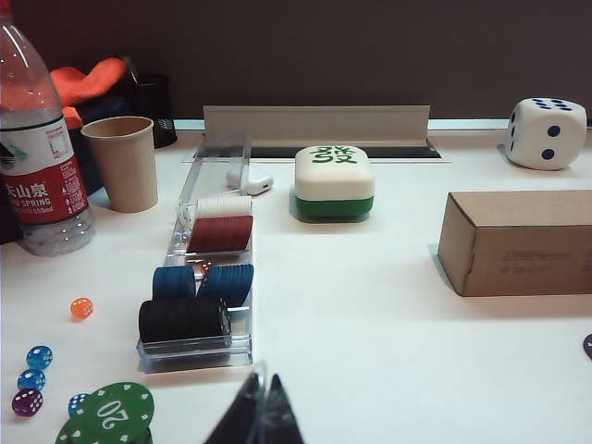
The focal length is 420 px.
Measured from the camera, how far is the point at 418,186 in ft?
1.776

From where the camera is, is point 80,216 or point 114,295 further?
point 80,216

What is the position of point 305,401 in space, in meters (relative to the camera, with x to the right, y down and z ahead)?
(0.001, 0.113, 0.265)

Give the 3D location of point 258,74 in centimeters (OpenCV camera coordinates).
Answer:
(-7.4, -24.2, 68.6)

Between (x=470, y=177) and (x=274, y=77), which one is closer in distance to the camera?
(x=470, y=177)

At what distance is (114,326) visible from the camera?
32.5 cm

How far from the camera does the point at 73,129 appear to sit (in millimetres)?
458

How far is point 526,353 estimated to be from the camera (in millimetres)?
298

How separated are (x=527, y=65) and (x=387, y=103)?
0.226 metres

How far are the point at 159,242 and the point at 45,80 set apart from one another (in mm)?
174

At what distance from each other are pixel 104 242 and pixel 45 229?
5.3cm

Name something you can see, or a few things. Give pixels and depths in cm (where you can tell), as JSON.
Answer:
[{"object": "water bottle", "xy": [37, 157]}, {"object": "white-and-green rounded case", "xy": [335, 180], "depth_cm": 43.4}, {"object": "long brown rectangular box", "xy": [518, 242], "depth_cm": 32.8}, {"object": "paper cup", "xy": [121, 162], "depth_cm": 44.8}, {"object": "clear chip tray", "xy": [240, 326]}, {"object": "big white die", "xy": [546, 132], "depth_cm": 55.6}]

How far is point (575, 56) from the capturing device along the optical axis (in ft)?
2.185

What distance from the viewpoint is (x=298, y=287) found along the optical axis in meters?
0.364

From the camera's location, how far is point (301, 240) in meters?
0.429

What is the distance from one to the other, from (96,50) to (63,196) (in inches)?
15.41

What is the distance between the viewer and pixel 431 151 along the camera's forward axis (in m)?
0.649

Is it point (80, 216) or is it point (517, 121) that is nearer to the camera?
point (80, 216)
